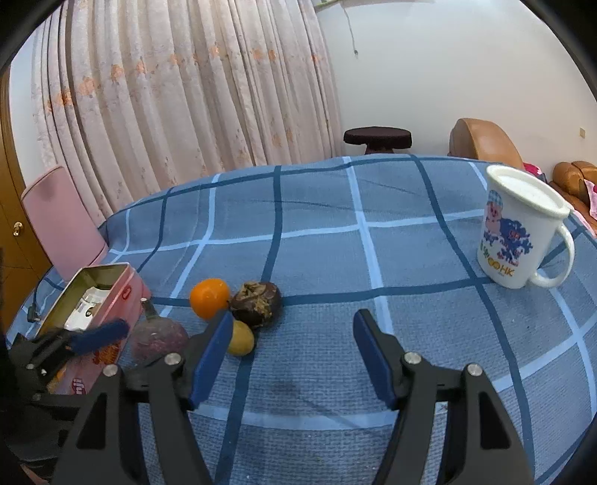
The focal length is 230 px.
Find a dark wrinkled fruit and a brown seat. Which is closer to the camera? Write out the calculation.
Dark wrinkled fruit: at (256, 305), depth ≈ 16.9 cm
Brown seat: at (465, 133), depth ≈ 86.8 cm
Depths: 16.9 < 86.8
Closer to the camera: dark wrinkled fruit
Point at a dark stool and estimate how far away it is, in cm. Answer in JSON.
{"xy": [380, 138], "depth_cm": 161.2}
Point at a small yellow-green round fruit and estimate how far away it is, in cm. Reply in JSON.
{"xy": [241, 344], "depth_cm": 15.2}
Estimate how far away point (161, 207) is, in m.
0.35
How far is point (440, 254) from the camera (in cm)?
20.2
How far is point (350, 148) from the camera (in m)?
2.23
